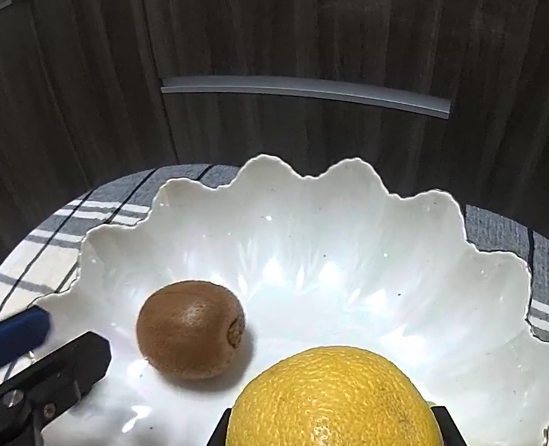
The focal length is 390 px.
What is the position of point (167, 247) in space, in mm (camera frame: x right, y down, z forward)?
(-72, 14, 256)

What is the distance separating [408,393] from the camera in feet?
0.26

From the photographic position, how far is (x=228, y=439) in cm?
8.1

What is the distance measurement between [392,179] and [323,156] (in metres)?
0.14

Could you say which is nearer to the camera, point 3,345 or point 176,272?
point 3,345

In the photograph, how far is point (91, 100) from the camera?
35.02 inches

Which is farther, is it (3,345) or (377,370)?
(3,345)

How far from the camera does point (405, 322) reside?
0.716ft

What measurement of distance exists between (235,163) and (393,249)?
678 millimetres

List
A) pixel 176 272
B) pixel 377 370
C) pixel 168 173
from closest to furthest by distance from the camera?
pixel 377 370 → pixel 176 272 → pixel 168 173

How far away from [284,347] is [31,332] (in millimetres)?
144

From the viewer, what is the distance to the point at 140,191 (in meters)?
0.38

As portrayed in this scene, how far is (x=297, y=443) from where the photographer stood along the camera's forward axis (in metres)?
0.07

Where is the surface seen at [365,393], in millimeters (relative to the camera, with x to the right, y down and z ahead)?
(19, 35, 75)

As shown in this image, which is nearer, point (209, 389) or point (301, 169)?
point (209, 389)

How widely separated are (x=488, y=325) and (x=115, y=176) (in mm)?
1061

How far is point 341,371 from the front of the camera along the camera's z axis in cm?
8.0

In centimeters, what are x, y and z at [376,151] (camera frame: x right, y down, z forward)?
(18.6, -13.9, 72.0)

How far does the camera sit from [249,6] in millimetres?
621

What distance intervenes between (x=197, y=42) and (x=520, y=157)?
0.63 metres

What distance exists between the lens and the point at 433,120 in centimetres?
63.1

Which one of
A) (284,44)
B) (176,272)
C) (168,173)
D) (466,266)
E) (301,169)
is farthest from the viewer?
(301,169)

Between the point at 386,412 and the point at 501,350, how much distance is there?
0.13m
